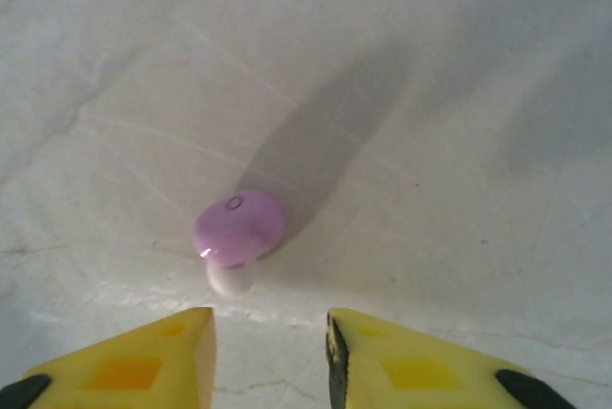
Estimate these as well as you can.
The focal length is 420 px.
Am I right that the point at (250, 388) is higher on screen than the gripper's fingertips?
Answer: no
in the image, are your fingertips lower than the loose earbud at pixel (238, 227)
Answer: yes
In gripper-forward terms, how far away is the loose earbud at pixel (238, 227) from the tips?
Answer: 0.018 m
